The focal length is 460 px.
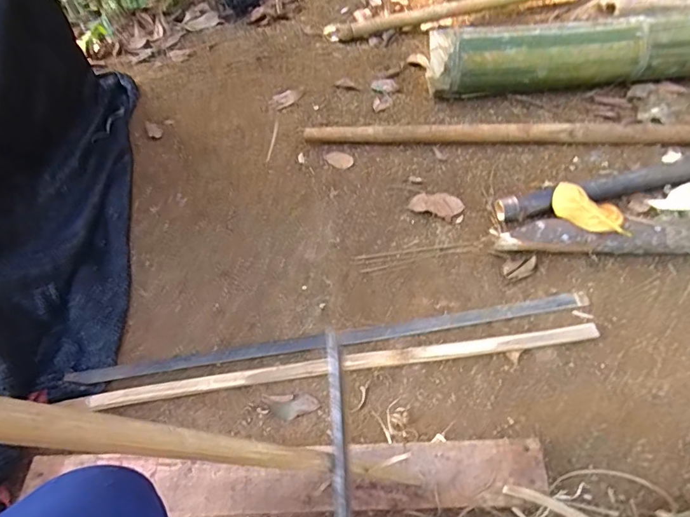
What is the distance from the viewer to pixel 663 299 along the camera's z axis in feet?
2.72

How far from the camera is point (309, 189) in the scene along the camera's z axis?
1.00m

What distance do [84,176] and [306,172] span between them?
1.606ft

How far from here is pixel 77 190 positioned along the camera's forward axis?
3.240 ft

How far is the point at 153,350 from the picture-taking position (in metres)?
0.81

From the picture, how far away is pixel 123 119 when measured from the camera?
1134 mm

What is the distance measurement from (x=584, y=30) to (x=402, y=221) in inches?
23.99

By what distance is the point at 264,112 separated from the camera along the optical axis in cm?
114.2

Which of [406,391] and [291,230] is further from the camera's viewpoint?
[291,230]

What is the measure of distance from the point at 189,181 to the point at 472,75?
679 millimetres

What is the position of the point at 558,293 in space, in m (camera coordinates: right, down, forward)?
(0.382, 0.063, 0.829)

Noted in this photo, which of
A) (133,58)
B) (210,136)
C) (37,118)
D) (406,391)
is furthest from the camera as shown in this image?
(133,58)

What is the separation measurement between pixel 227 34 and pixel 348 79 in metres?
0.53

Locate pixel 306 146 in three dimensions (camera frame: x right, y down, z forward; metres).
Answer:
(-0.087, -0.253, 1.044)

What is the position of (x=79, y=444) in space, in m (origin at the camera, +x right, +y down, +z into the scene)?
(-0.134, 0.094, 0.235)

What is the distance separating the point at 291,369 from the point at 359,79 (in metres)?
0.78

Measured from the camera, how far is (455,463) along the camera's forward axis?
644 mm

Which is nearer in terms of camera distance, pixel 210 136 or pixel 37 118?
pixel 37 118

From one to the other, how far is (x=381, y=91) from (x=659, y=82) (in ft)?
2.19

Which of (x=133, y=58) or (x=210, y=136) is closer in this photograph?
(x=210, y=136)

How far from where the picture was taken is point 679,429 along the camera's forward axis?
0.71m

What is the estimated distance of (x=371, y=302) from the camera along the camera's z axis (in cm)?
84.0

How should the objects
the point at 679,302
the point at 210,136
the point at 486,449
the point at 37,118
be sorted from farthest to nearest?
1. the point at 210,136
2. the point at 37,118
3. the point at 679,302
4. the point at 486,449
